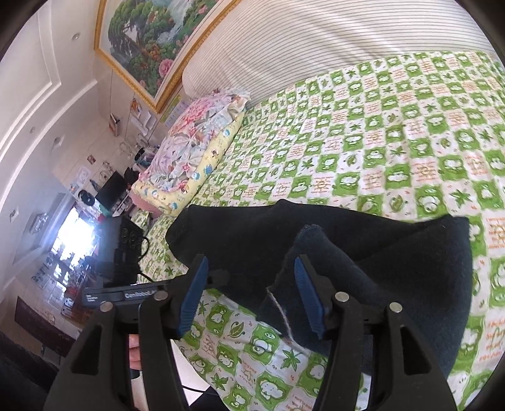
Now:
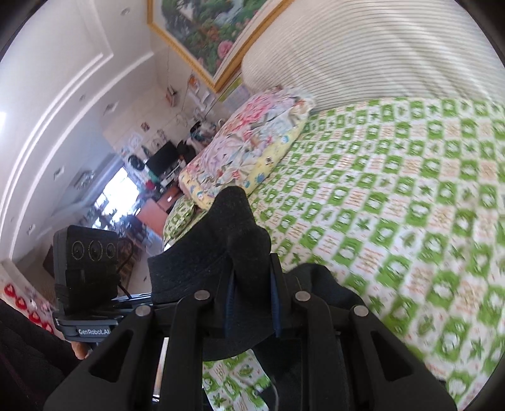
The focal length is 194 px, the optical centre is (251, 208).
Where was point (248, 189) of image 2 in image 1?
[199, 181]
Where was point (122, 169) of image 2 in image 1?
[73, 209]
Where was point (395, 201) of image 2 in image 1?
[331, 141]
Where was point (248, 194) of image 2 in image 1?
[199, 186]
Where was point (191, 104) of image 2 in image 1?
[133, 131]
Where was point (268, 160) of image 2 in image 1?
[214, 152]
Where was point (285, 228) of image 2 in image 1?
[239, 195]
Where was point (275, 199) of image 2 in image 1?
[225, 180]
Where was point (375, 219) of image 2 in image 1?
[317, 157]
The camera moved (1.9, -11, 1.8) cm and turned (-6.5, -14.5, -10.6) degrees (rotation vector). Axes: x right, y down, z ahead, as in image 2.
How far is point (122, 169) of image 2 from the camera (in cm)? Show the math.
Same point in image 1: (73, 209)
Lens distortion: too large to triangulate
Depth by eye ≈ 375.8 cm
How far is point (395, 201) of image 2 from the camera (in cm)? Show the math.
Same point in image 1: (331, 141)
Lens distortion: too large to triangulate
Depth by eye ≈ 24.1 cm
